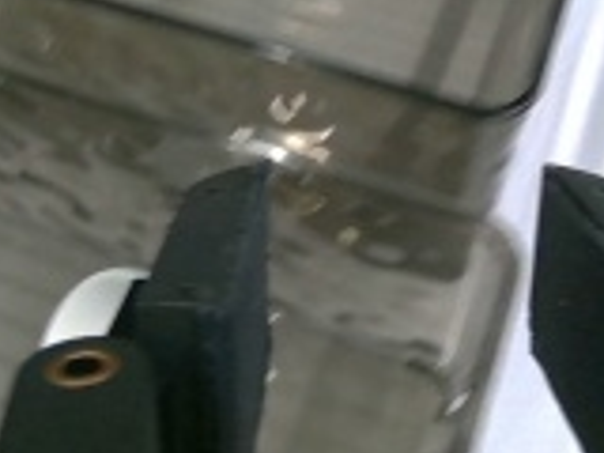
Input: What distance separates the spot at pixel (24, 167) from the camera?
Output: 0.214 m
Input: Is the spot at pixel (462, 111) nearer the camera than the spot at pixel (288, 330), or is it the reverse?
Output: The spot at pixel (462, 111)
Input: Guess how far the spot at pixel (428, 436) is from the lens.
Output: 0.205 m
Input: How far does the camera sit from the spot at pixel (530, 149)?
Output: 0.249 m
Input: For this image, determine the depth of the spot at pixel (77, 9).
Output: 0.185 m
Input: Is the spot at pixel (58, 58) less than 0.3 m away from where the picture was taken? Reply YES or NO.
Output: YES
